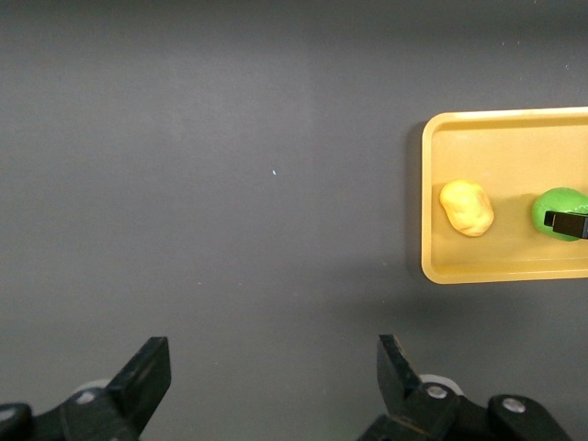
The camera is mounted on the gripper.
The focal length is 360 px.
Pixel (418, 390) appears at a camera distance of 108 millimetres.
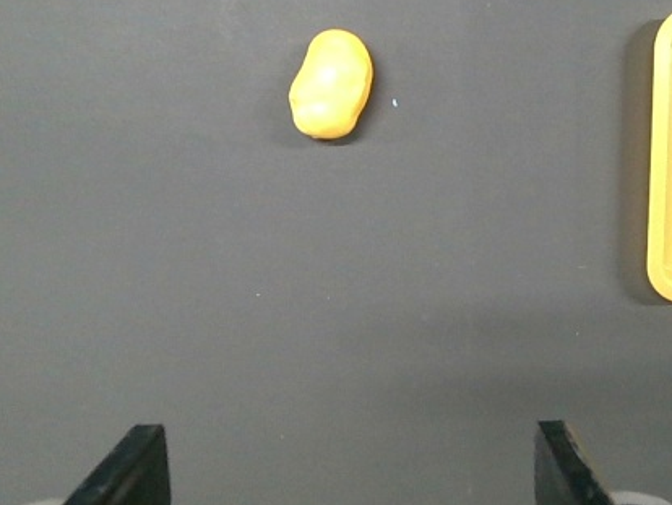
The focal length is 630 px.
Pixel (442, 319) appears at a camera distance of 590 millimetres.
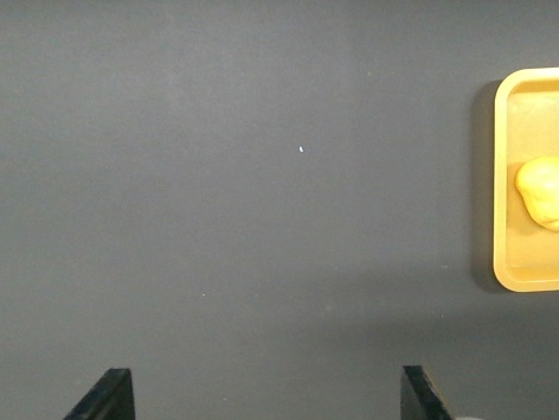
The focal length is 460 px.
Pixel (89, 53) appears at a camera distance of 553 millimetres.
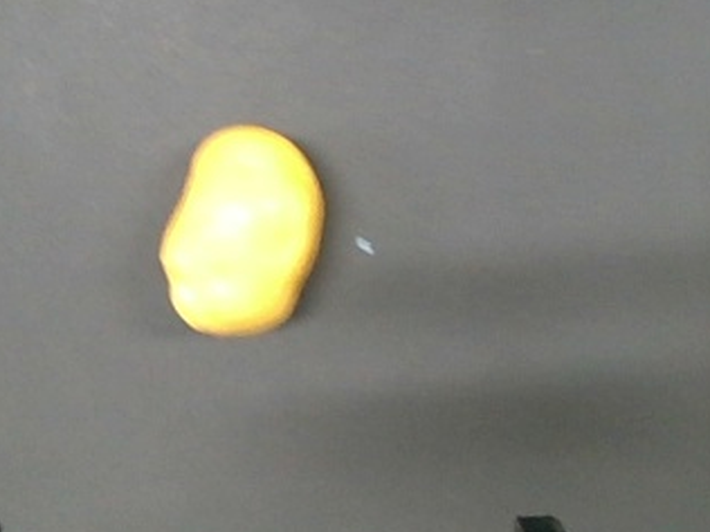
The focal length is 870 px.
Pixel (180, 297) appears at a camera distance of 376 millimetres.
